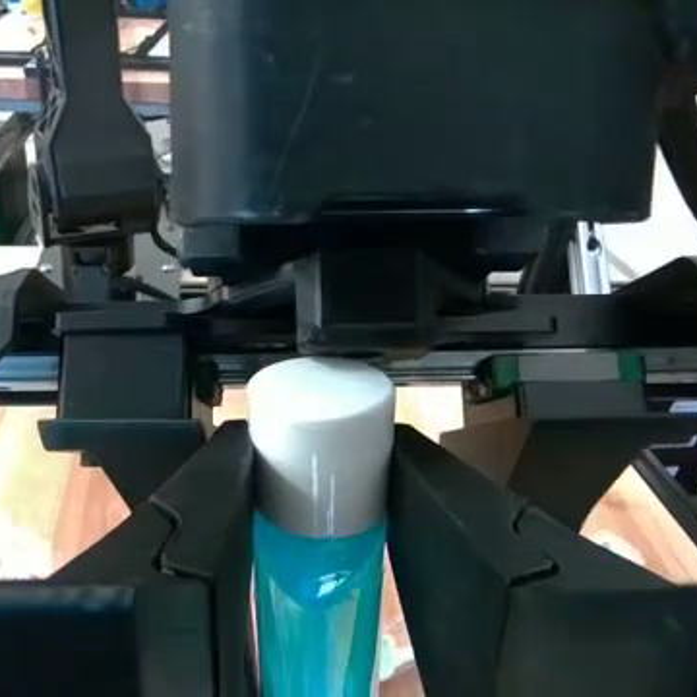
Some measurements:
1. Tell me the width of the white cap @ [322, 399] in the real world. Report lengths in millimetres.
20
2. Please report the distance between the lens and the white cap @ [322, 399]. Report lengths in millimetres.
89
